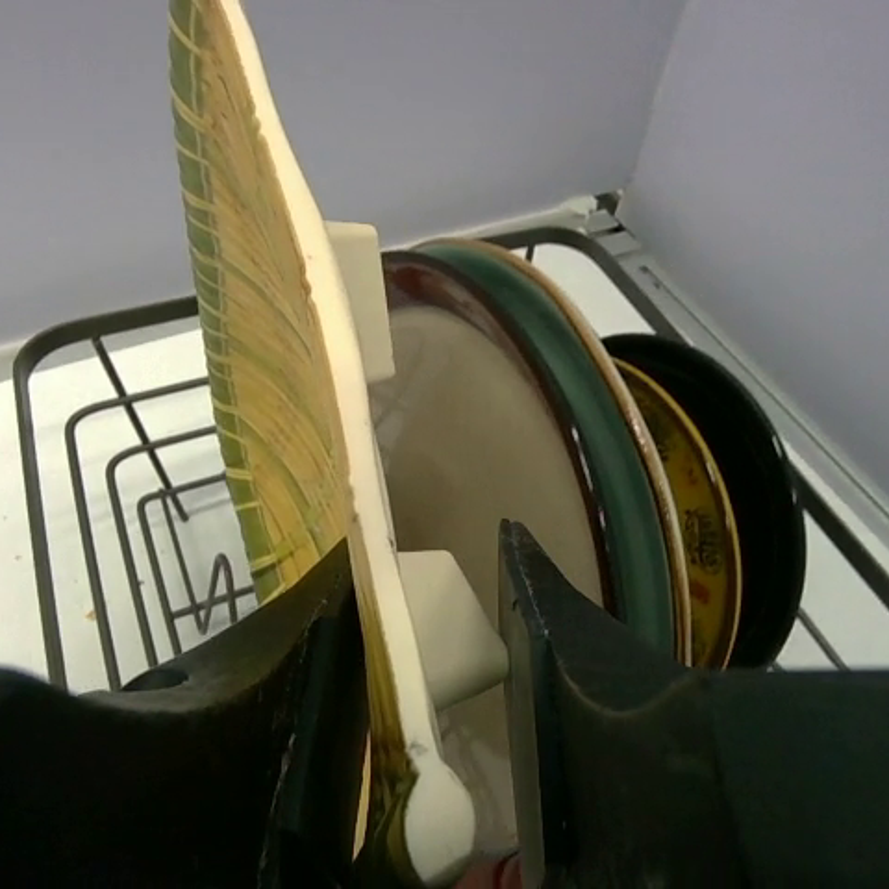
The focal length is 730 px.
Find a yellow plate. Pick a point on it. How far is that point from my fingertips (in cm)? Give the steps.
Where the fingertips would meet: at (441, 544), depth ≈ 14.9 cm
Yellow plate: at (695, 480), depth ≈ 24.8 cm
Forward = object depth - fingertip depth = 24.8 - 14.9 = 9.9 cm
Right of the fingertips ≈ 8.3 cm
Down from the fingertips ≈ -0.9 cm
Distance = √(forward² + right² + down²) = √(9.9² + 8.3² + (-0.9)²) = 13.0 cm
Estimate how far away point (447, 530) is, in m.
0.238
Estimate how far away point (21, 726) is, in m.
0.037
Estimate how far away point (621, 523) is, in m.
0.171
